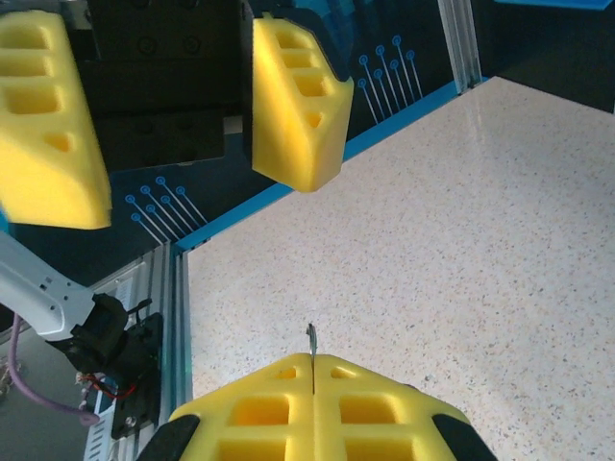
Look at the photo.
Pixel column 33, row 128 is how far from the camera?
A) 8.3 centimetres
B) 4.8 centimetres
A
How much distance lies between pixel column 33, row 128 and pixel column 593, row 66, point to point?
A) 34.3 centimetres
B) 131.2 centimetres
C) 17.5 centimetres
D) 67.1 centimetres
D
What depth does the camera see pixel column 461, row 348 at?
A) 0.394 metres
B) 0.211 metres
A
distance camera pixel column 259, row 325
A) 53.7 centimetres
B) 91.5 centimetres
A
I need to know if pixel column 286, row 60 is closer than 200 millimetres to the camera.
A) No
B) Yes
B
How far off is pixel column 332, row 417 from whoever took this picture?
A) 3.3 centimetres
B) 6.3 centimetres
B
